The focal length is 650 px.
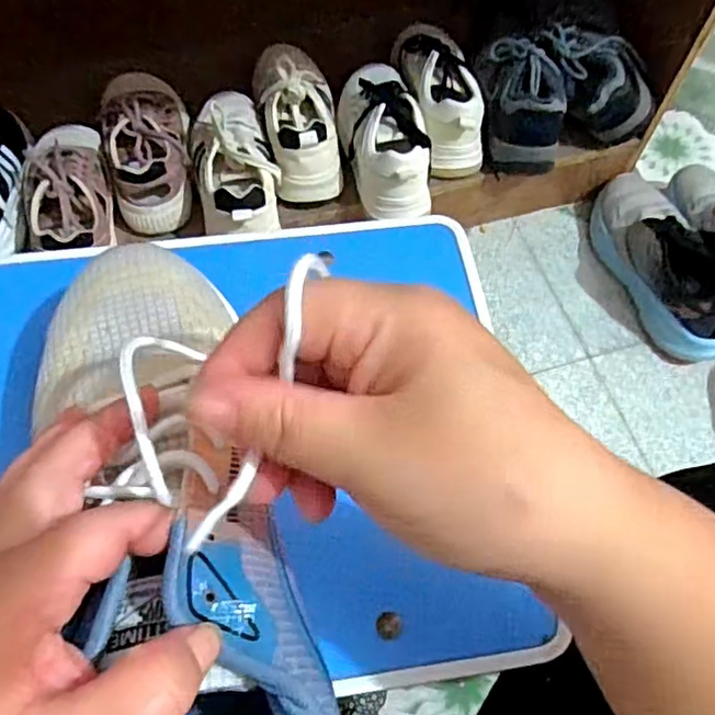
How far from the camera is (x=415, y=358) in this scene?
0.160 metres

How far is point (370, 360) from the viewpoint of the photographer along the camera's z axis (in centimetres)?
16.7

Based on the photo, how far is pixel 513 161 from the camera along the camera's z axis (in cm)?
81.9

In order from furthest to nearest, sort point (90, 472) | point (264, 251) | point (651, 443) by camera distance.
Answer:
point (651, 443), point (264, 251), point (90, 472)

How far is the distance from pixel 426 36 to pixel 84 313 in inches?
27.71

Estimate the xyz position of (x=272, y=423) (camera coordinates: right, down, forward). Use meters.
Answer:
(-0.022, 0.017, 0.170)

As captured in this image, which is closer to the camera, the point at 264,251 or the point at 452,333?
the point at 452,333

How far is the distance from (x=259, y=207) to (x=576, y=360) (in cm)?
44.7

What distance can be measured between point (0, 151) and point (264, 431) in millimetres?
755

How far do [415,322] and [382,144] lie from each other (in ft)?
2.147

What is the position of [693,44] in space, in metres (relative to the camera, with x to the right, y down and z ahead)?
(0.398, -0.371, 0.769)

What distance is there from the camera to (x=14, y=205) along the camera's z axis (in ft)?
2.462

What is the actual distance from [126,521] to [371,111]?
66.7 cm

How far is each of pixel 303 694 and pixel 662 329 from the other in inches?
30.30

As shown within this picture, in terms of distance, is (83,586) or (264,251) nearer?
(83,586)

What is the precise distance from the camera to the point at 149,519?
200mm

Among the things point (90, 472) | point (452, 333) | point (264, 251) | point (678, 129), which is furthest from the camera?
point (678, 129)

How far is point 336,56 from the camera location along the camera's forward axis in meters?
1.018

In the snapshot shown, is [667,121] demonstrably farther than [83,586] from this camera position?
Yes

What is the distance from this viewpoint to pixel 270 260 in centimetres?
35.9

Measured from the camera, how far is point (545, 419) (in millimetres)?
163

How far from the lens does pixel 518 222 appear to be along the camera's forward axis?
3.104 ft

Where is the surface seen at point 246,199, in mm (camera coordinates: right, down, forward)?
(-119, -169, 693)
